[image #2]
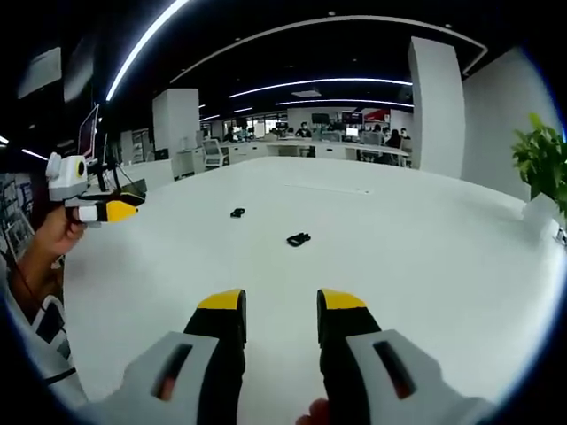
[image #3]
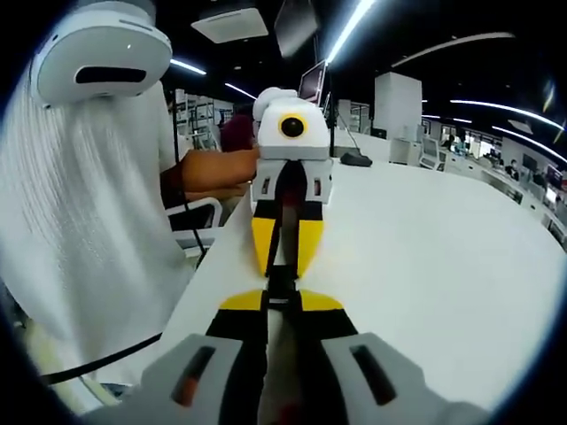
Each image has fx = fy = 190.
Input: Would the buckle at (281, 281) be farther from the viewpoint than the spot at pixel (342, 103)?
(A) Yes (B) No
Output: (B) No
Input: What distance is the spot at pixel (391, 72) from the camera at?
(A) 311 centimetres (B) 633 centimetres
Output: (A) 311 centimetres
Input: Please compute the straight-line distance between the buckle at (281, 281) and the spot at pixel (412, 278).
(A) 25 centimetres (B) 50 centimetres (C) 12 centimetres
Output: (C) 12 centimetres
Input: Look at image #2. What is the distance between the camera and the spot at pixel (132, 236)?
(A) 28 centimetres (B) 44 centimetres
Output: (A) 28 centimetres
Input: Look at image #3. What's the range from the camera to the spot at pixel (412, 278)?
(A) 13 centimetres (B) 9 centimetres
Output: (A) 13 centimetres
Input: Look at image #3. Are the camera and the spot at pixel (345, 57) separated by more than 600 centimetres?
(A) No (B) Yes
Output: (A) No
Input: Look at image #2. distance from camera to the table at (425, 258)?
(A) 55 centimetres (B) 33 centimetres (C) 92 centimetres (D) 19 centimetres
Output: (D) 19 centimetres
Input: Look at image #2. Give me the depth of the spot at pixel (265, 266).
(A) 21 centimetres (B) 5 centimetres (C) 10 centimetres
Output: (A) 21 centimetres
